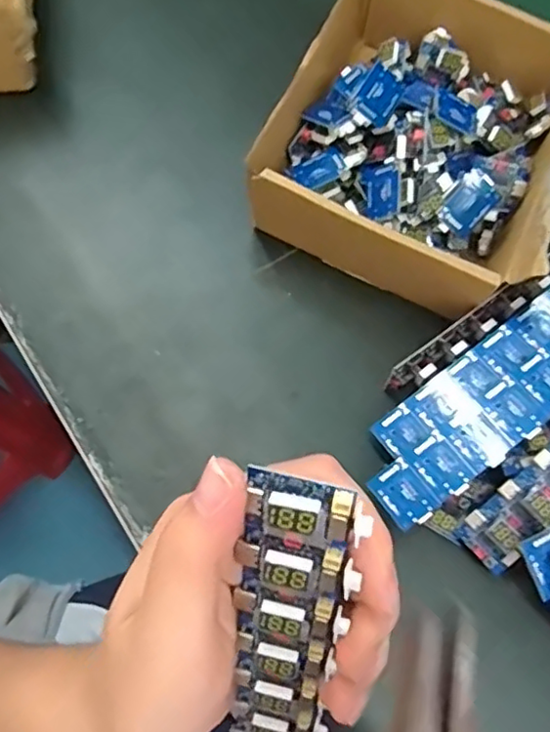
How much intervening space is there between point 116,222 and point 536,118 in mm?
251

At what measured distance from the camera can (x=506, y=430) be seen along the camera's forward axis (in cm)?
28.4

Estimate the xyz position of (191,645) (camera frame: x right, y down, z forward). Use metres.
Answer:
(-0.022, 0.073, 0.157)

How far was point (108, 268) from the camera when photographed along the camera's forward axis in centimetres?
34.3

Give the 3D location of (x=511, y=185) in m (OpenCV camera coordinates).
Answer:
(0.127, -0.096, 0.332)

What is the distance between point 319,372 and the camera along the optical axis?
1.094 ft

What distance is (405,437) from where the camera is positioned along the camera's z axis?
11.77 inches

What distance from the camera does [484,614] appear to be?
11.58 inches

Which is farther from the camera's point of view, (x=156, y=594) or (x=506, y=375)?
(x=506, y=375)

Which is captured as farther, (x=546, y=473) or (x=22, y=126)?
(x=22, y=126)

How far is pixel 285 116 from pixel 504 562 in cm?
24.9

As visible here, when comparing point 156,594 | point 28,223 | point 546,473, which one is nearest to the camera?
point 156,594

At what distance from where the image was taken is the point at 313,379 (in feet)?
1.09

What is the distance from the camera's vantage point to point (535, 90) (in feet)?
1.19

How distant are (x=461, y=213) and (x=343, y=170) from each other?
0.221ft

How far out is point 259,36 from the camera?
0.43 m

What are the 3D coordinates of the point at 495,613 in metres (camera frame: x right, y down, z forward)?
(0.109, 0.122, 0.294)

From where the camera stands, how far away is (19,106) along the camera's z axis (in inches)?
15.09

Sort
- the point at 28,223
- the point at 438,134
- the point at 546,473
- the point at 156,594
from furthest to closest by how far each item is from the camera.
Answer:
1. the point at 28,223
2. the point at 438,134
3. the point at 546,473
4. the point at 156,594

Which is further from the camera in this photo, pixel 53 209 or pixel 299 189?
pixel 53 209

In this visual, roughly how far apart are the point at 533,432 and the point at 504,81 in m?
0.21

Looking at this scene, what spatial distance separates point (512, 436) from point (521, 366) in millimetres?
35

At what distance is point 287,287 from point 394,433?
10.3 centimetres
